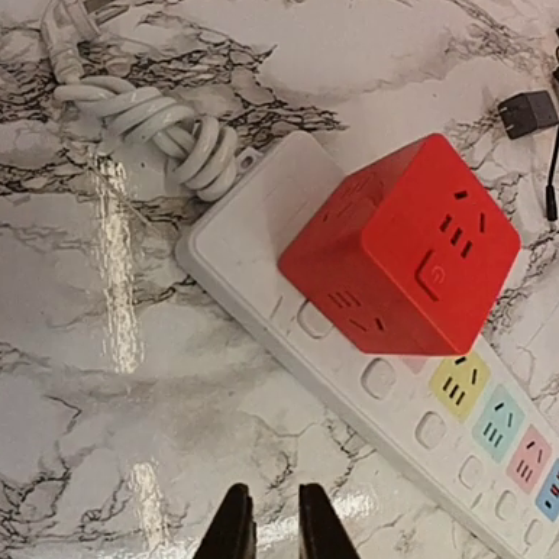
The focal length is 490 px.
> What lateral offset separates the red cube at (406,255) from the gripper's fingertips?
Right by 4.1 centimetres
> Find the gripper-frame vertical offset from the pointing axis to the red cube at (406,255).
Up by 2.3 centimetres
> Which direction, left or right, aligns the end effector with the black adapter at (526,113)?
Right
